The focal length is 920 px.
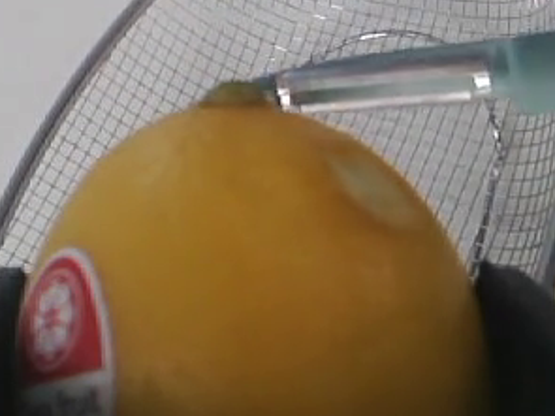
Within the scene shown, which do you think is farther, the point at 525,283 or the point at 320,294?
the point at 525,283

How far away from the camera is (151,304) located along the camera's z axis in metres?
0.093

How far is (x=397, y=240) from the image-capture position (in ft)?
0.325

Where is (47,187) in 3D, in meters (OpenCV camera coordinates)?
(-0.095, -0.008, 0.382)

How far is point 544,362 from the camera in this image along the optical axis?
0.097m

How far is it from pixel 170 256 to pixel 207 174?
1.0 centimetres

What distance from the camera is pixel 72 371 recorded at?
3.74 inches

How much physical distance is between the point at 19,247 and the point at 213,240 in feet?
0.988

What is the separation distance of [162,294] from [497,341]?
0.132 ft

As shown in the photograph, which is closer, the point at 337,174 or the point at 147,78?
the point at 337,174

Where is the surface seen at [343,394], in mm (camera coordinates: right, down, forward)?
(6, 17, 91)

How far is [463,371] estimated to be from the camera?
0.101 m

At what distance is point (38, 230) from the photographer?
38.2 centimetres

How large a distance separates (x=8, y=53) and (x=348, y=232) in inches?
17.99

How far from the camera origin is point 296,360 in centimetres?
9.1

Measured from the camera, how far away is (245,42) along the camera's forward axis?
405 millimetres

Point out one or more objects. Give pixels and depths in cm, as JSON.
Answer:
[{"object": "lemon", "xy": [256, 334], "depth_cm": 9.1}]
